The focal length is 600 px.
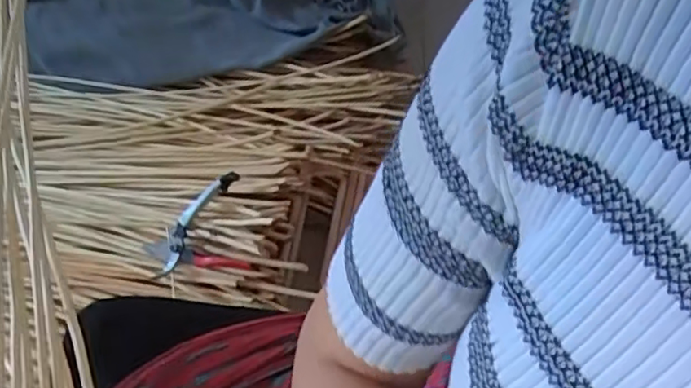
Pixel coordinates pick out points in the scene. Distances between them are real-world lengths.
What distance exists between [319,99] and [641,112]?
2.955 feet

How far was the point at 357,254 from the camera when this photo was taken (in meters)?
0.320

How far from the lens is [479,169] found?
0.789 feet

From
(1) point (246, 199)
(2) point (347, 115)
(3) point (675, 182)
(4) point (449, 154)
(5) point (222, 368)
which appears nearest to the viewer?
(3) point (675, 182)

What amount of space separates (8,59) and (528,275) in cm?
50.3

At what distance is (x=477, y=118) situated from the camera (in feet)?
0.776

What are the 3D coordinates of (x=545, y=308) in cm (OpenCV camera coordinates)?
(7.7, 4.4, 23.0)

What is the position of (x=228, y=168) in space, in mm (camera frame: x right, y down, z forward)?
(-187, -41, 959)

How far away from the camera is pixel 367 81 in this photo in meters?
1.097

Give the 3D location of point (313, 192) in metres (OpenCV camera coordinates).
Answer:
(-0.056, -0.002, 1.037)

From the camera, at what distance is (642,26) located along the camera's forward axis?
19.4 centimetres

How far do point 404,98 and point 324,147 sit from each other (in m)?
0.193

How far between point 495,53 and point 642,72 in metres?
0.055

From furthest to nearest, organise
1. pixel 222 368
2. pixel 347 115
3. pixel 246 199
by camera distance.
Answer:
pixel 347 115 → pixel 246 199 → pixel 222 368

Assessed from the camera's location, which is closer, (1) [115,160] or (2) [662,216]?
(2) [662,216]

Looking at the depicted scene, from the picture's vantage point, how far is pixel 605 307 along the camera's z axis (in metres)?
0.210

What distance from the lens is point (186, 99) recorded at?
1071 millimetres

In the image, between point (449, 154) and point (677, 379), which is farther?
point (449, 154)

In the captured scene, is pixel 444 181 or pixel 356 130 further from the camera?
pixel 356 130

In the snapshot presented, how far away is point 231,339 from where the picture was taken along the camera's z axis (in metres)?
0.531

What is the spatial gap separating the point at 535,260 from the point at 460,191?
1.65 inches

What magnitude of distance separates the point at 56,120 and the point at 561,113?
3.353ft

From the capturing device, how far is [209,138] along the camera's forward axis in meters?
1.009
